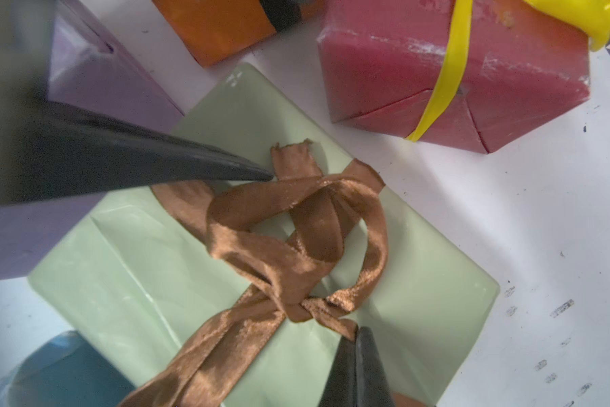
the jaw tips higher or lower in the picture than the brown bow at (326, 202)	lower
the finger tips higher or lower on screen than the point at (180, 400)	higher
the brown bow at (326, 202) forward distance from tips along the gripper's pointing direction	3.4 cm
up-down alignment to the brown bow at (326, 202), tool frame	up by 4.3 cm
